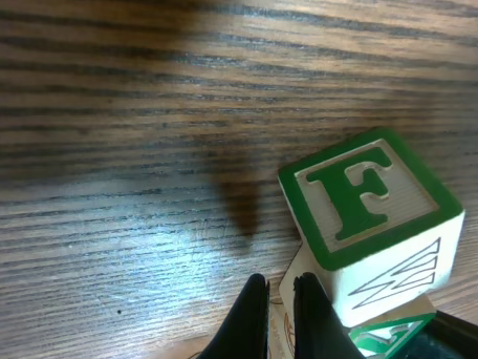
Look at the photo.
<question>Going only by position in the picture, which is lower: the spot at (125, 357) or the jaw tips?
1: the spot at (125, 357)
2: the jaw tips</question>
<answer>1</answer>
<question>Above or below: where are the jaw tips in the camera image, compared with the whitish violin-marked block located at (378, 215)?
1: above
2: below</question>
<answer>2</answer>
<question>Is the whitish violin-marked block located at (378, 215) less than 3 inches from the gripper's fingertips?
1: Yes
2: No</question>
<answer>1</answer>
